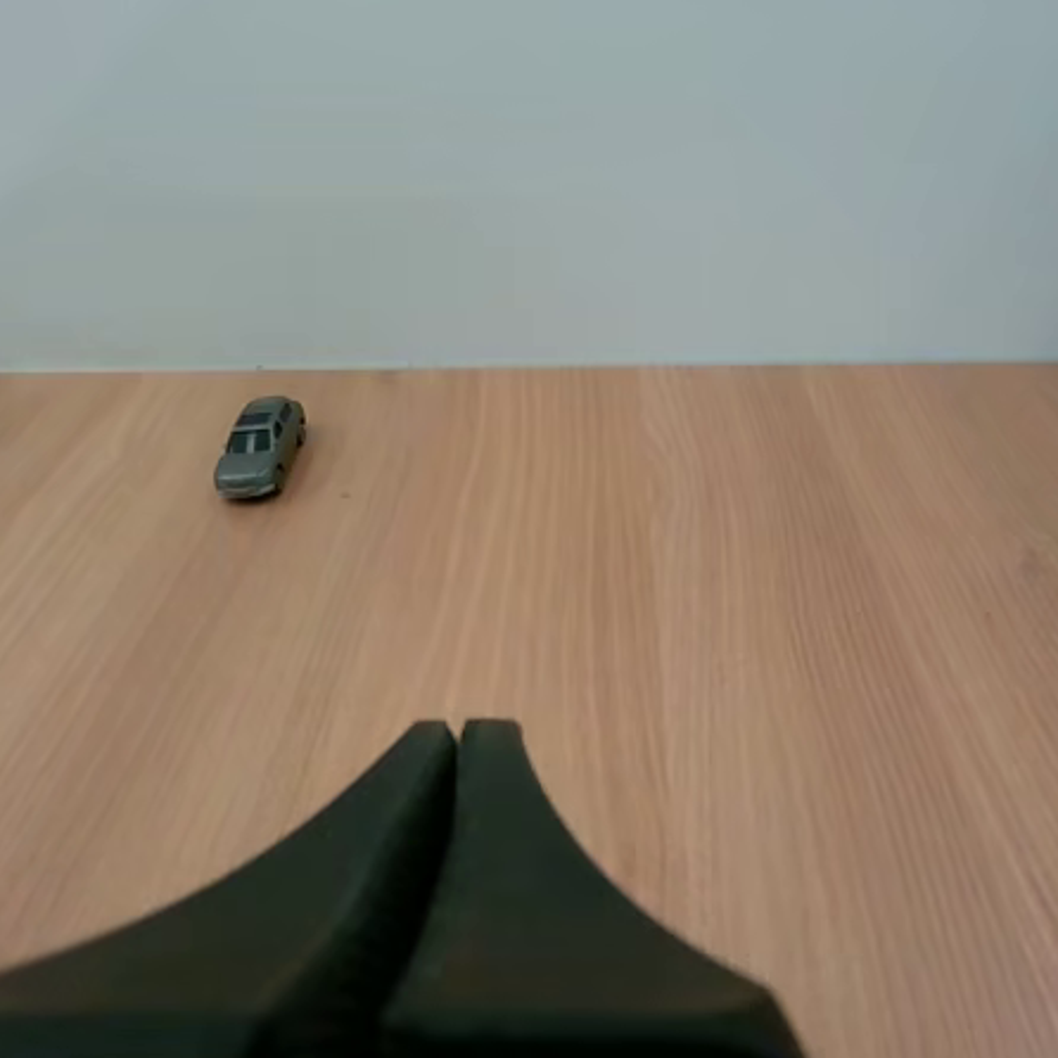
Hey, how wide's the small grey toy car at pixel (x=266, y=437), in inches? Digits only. 1.1
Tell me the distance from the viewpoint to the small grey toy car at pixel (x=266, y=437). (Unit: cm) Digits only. 39.7
